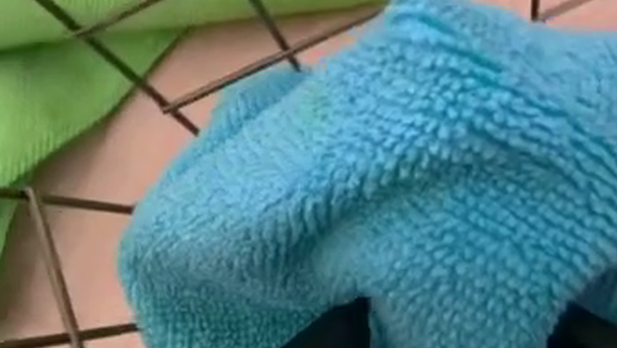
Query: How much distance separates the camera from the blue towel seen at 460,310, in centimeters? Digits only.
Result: 8.6
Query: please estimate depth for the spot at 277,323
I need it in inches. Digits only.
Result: 4.5
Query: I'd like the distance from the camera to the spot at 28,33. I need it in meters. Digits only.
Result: 0.211
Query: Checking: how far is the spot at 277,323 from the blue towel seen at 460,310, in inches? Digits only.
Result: 1.6
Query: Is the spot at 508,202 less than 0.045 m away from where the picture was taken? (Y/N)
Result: N
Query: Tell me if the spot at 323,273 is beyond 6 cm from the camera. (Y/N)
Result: Y
